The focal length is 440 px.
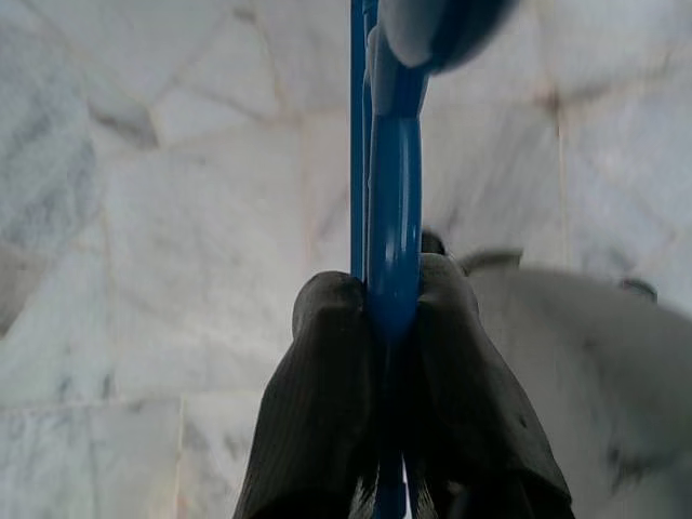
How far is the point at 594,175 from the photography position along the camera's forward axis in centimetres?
61.4

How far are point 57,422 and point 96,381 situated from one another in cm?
10.1

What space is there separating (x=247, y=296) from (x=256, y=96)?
0.290 metres

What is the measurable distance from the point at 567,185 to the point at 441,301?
62.5cm

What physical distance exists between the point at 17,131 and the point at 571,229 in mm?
828

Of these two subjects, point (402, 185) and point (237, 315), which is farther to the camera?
point (237, 315)

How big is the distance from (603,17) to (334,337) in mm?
715

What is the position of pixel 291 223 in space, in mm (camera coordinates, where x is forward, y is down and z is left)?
(646, -52, 85)

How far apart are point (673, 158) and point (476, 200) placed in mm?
273

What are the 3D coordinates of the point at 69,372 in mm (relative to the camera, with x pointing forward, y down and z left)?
(695, 179, 442)

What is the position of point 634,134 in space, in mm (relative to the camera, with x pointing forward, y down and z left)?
(605, -172, -392)

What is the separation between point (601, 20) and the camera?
0.594 metres

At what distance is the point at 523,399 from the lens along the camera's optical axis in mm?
62

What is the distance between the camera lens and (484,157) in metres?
0.619

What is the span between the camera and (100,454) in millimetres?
710

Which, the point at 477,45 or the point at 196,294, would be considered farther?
the point at 196,294

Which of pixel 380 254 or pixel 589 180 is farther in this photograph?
pixel 589 180

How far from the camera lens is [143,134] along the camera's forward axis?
647 millimetres

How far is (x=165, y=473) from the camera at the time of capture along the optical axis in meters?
0.702

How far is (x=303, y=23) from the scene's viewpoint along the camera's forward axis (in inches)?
24.07

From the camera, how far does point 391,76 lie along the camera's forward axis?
0.068m
